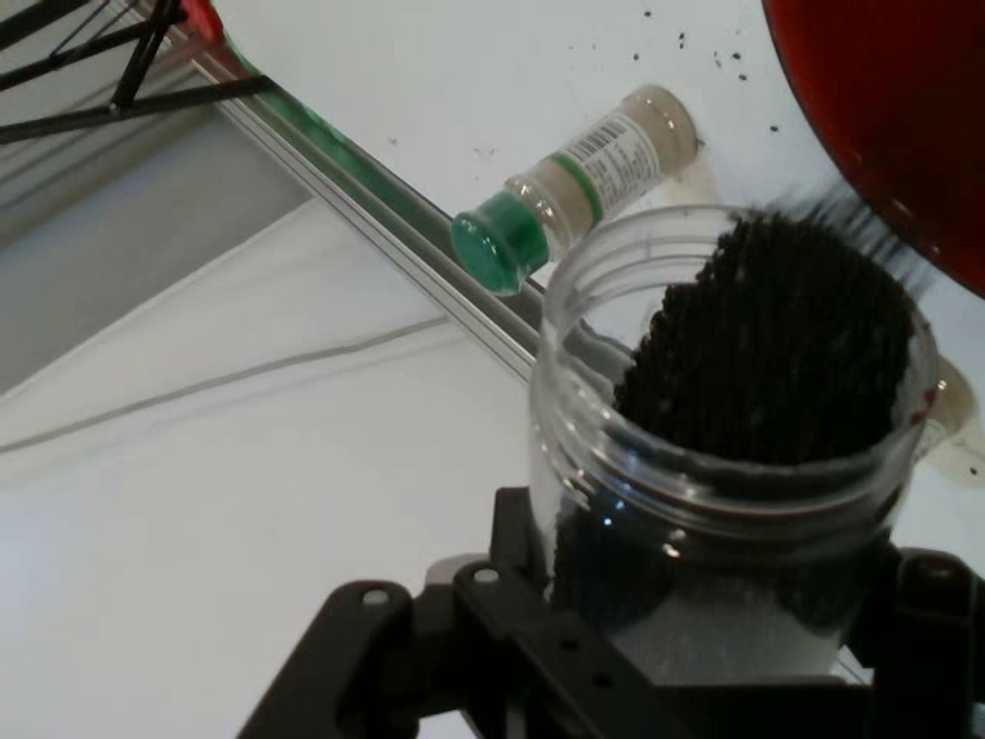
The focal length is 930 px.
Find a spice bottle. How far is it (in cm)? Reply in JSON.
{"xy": [548, 207], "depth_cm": 35.8}
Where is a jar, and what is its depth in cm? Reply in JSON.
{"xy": [724, 570], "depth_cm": 13.6}
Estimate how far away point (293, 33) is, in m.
0.720
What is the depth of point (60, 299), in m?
1.024
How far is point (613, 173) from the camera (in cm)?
36.9
